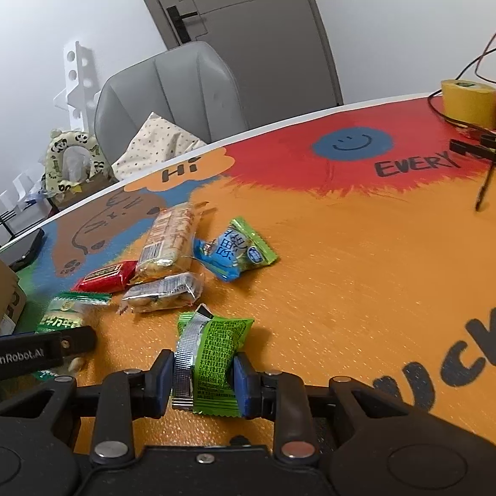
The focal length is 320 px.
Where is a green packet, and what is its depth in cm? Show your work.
Location: (223, 335)
Opposite edges: (213, 415), (227, 318)
Apparent size = sqrt((227 - 213)^2 + (415 - 318)^2) = 98 px
True size ≈ 4.3 cm
Distance = focal length * true size / apparent size = 320 * 4.3 / 98 = 14.0 cm
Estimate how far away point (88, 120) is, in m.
1.511
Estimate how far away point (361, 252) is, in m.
0.193
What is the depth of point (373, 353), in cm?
14.4
